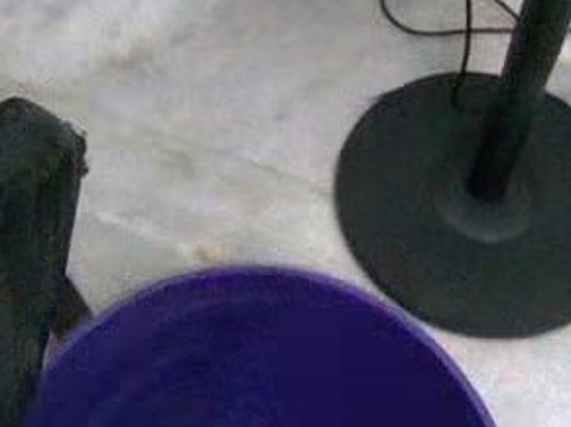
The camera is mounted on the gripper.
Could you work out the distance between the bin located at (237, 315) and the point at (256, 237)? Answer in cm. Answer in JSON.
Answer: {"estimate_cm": 31.0}
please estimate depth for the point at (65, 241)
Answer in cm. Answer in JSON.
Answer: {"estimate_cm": 10.0}
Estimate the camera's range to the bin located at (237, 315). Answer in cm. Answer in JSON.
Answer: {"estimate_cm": 50.0}
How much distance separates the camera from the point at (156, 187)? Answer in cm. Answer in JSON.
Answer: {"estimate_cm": 82.8}
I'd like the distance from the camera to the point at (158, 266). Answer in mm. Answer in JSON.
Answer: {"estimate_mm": 796}
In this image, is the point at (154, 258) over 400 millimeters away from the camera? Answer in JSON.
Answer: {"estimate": true}
